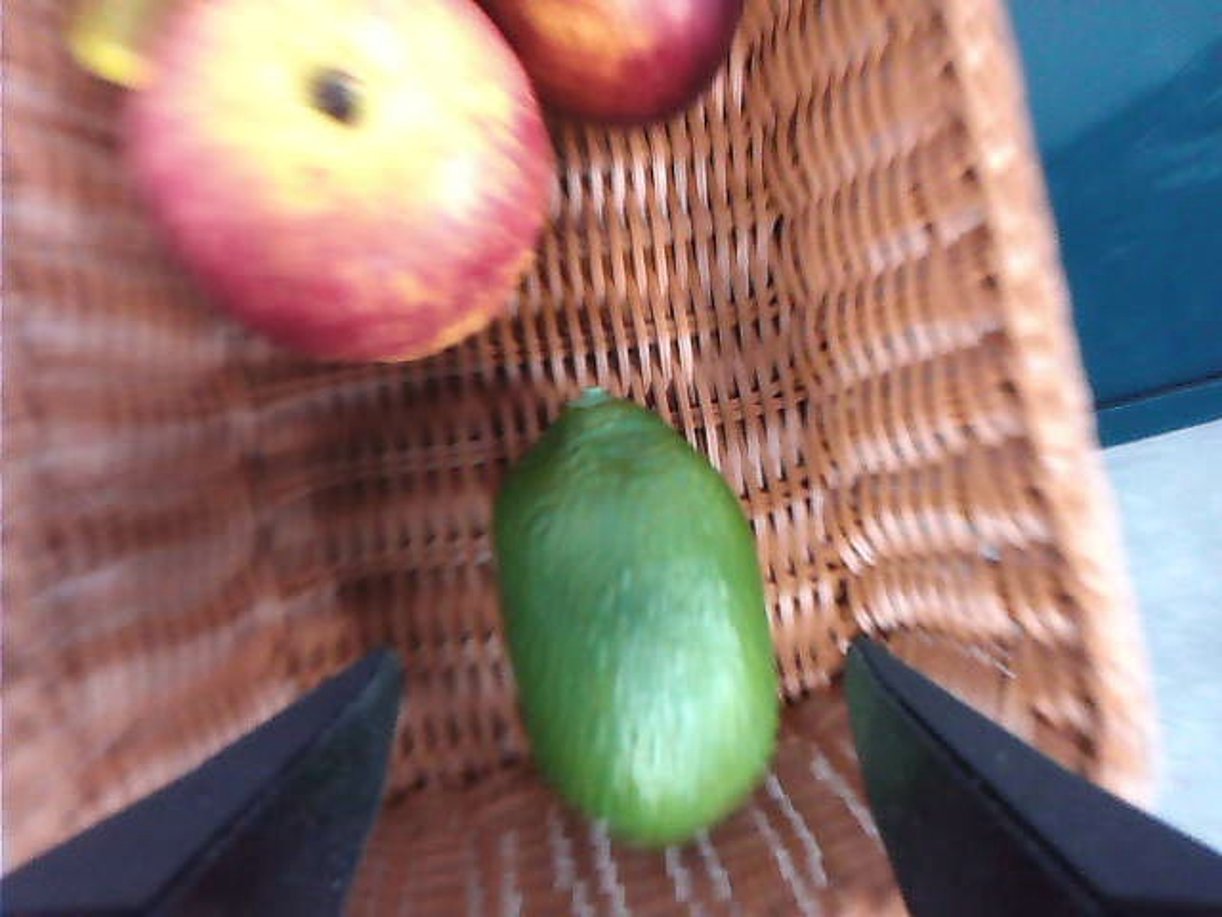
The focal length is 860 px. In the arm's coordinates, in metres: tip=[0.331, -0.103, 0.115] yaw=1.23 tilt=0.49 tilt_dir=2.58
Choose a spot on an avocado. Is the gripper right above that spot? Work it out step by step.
Avocado: at (636, 621)
Where the gripper would land: (611, 648)
Offset right in the image ≈ 0.005 m
Offset up in the image ≈ 0.005 m
Image right, in the arm's axes = (cos(yaw), sin(yaw)) = (cos(1.23), sin(1.23)) = (0.334, 0.942)
Image up, in the arm's axes = (-sin(yaw), cos(yaw)) = (-0.942, 0.334)
Move = offset right × image right + offset up × image up = 0.005 × (0.334, 0.942) + 0.005 × (-0.942, 0.334) = (-0.003, 0.006) m
New position = tip + move = (0.331, -0.103) + (-0.003, 0.006) = (0.328, -0.097) m
Length of the move = √((-0.003)² + 0.006²) = 0.007 m
Lined up (within 0.02 m)? 0.007 < 0.02, so yes
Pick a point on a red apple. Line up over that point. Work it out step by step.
Red apple: at (335, 172)
Where the gripper would land: (611, 648)
Offset right in the image ≈ -0.046 m
Offset up in the image ≈ 0.076 m
Image right, in the arm's axes = (cos(yaw), sin(yaw)) = (cos(1.23), sin(1.23)) = (0.334, 0.942)
Image up, in the arm's axes = (-sin(yaw), cos(yaw)) = (-0.942, 0.334)
Move = offset right × image right + offset up × image up = -0.046 × (0.334, 0.942) + 0.076 × (-0.942, 0.334) = (-0.087, -0.018) m
New position = tip + move = (0.331, -0.103) + (-0.087, -0.018) = (0.244, -0.121) m
Length of the move = √((-0.087)² + (-0.018)²) = 0.089 m
Lined up before moving (within 0.02 m)? 0.089 ≥ 0.02, so no
